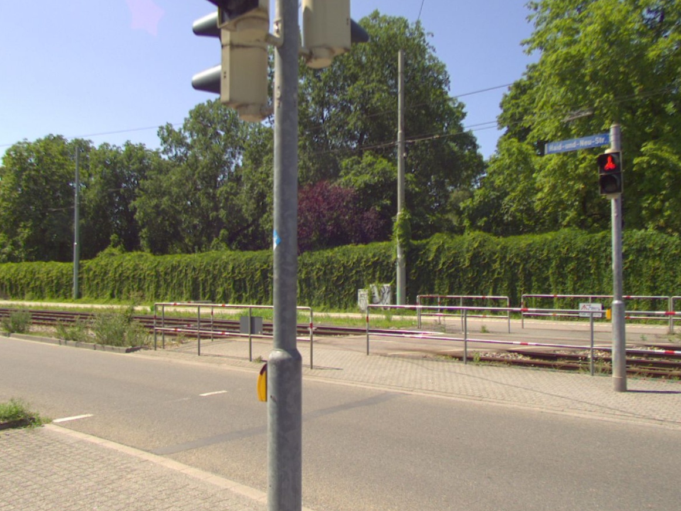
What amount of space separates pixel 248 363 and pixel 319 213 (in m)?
17.9

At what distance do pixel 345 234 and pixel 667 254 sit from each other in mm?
13787

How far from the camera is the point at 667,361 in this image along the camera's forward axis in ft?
36.3

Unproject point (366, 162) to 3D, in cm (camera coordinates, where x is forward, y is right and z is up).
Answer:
(2945, 125, 448)

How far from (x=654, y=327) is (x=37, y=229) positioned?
152 ft

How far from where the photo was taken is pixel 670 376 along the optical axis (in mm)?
9660

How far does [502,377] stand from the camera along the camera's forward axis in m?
9.16

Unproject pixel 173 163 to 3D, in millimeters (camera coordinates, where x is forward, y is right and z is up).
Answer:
(43918, -12792, 6831)

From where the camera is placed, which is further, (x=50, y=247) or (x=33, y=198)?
(x=33, y=198)

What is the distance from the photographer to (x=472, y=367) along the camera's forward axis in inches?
391

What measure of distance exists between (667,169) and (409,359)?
13497 millimetres

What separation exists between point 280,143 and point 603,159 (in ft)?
22.2

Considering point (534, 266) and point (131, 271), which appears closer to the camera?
point (534, 266)

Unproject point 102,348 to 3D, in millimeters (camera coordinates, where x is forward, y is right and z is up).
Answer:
(12823, -5428, -2062)

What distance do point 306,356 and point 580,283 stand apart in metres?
12.7

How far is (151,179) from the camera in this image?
139ft

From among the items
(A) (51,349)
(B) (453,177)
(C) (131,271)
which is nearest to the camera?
(A) (51,349)

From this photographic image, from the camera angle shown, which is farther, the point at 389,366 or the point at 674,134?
the point at 674,134

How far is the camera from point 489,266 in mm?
22343

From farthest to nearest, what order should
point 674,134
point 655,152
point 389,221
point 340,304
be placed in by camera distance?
point 389,221
point 340,304
point 674,134
point 655,152

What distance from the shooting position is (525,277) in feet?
71.1

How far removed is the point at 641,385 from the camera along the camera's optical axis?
8.37 meters

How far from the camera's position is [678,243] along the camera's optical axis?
749 inches
